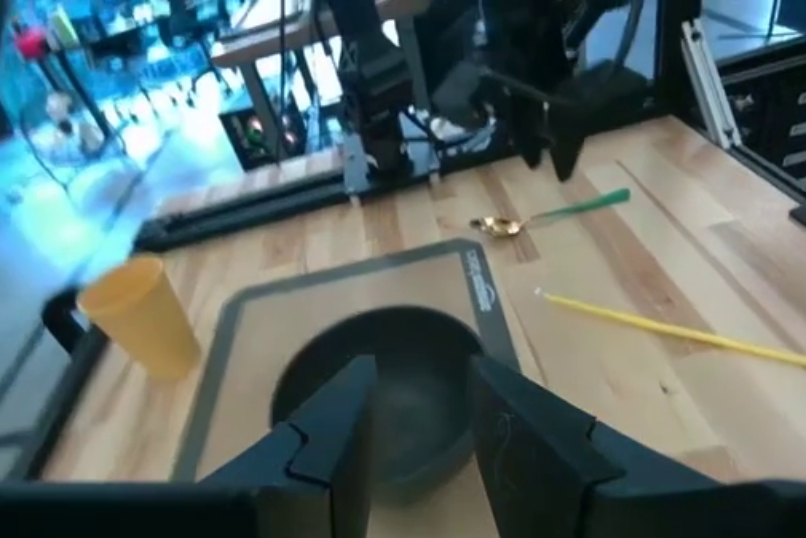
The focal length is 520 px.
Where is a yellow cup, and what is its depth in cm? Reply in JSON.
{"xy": [128, 302], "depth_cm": 45.5}
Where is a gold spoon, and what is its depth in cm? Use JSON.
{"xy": [493, 225], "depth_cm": 57.0}
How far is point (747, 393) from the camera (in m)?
0.350
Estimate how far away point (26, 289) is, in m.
2.688
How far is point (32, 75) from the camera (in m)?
3.832
